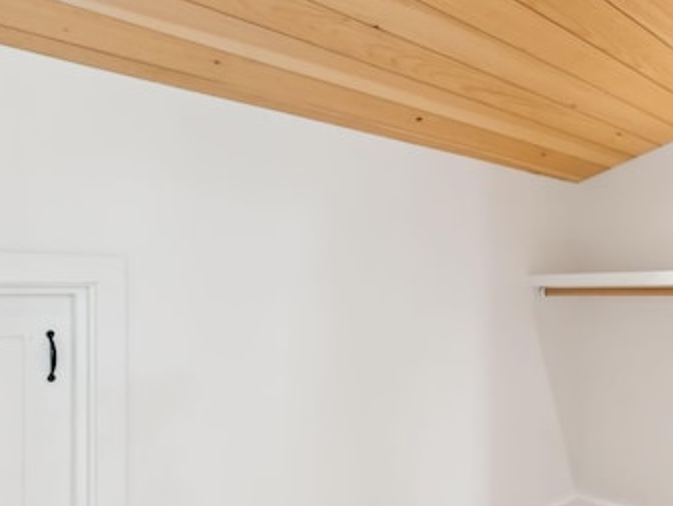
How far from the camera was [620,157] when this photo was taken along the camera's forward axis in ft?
8.84

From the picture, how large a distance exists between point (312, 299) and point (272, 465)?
0.53 m

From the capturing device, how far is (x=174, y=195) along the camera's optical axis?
1744 mm

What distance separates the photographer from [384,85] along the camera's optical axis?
184 centimetres

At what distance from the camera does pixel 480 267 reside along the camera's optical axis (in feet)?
8.22

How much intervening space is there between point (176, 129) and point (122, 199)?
0.24 m

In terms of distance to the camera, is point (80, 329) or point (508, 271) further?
point (508, 271)

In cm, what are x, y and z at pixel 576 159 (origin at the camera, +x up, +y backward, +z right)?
(44, -264, 111)

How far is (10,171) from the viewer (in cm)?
154

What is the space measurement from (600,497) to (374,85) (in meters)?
2.31

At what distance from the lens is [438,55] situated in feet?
5.62

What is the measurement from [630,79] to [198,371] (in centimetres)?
169

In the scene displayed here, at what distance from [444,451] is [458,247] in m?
0.83

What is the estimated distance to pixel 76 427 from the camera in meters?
1.61

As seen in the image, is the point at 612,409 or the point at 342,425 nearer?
the point at 342,425

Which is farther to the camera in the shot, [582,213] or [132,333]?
[582,213]

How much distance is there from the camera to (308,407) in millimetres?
1945

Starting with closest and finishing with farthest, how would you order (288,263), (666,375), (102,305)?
1. (102,305)
2. (288,263)
3. (666,375)

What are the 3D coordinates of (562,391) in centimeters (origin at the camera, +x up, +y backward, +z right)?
(-70, -282, 114)

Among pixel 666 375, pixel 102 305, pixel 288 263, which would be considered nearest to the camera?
pixel 102 305

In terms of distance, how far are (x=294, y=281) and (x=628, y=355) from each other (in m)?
1.76

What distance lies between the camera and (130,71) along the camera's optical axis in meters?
1.66

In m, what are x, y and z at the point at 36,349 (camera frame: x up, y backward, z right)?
(-0.24, -1.60, -0.70)
